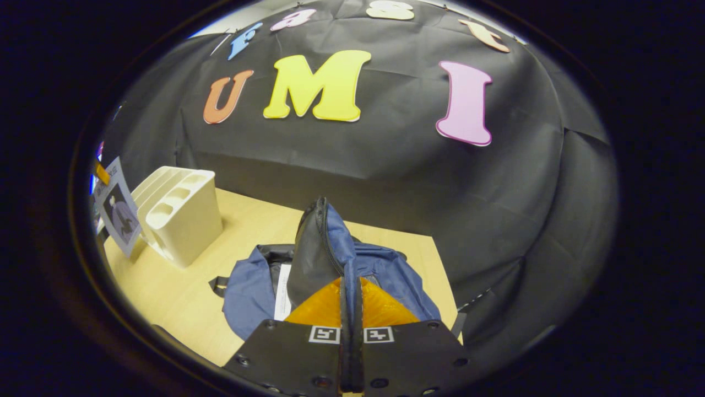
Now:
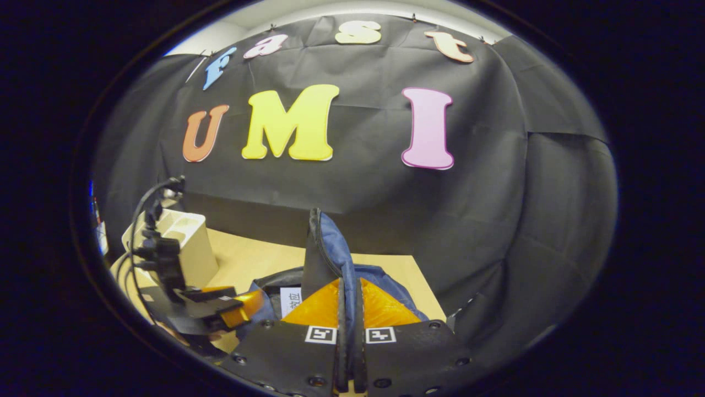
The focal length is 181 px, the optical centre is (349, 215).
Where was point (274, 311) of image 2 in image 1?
[272, 282]
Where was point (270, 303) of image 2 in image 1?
[269, 273]
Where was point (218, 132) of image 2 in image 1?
[240, 95]
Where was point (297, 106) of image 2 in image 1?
[325, 68]
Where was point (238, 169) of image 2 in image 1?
[258, 128]
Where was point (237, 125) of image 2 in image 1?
[261, 88]
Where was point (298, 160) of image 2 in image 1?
[322, 120]
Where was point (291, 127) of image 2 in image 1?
[317, 88]
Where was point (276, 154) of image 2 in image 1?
[299, 113]
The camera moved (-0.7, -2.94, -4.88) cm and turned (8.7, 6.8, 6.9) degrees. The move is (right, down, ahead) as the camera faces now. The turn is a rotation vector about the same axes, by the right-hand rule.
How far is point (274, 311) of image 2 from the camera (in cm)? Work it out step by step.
Same point in image 1: (272, 282)
Lens distortion: too large to triangulate
Estimated depth ≈ 30.8 cm
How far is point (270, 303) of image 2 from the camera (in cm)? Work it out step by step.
Same point in image 1: (269, 273)
Lens distortion: too large to triangulate
Estimated depth ≈ 32.5 cm
